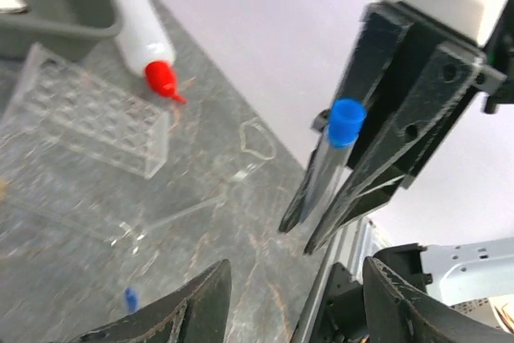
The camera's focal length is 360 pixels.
If this photo were printed on thin paper and viewed from the front, which side would the grey tray near column 68, row 27 be on, right or left? left
Pushing the blue cap near column 348, row 113 from its right side in the image, would it travel toward the middle or the edge of the photo? the middle
